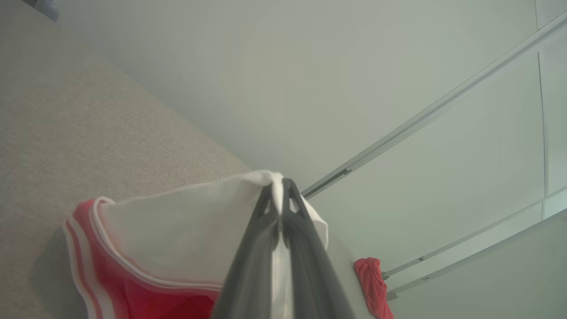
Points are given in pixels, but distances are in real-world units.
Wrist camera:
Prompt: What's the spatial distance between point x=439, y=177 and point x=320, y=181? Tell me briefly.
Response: Close to 54.6 cm.

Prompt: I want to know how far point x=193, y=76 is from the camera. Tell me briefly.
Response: I'd estimate 62.6 cm.

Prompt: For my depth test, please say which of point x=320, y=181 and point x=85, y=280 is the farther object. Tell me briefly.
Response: Point x=320, y=181 is the farther one.

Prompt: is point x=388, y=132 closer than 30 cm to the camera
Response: no

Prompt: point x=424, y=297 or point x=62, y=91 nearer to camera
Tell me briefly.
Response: Closer: point x=62, y=91

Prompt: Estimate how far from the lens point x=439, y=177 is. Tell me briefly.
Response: About 97.1 cm.

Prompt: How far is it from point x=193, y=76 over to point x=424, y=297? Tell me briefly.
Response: roughly 162.8 cm

